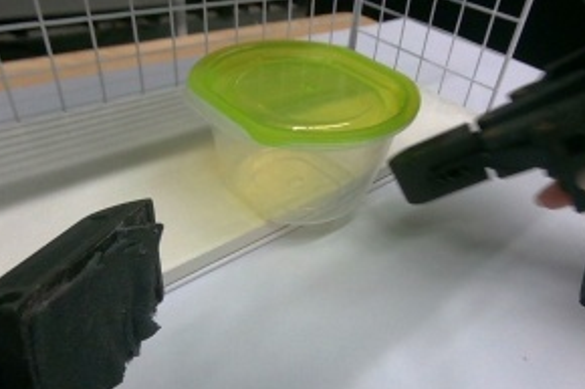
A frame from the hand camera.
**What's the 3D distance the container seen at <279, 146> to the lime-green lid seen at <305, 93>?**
Approx. 0.059 meters

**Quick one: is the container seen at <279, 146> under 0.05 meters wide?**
No

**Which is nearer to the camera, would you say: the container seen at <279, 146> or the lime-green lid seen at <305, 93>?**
The container

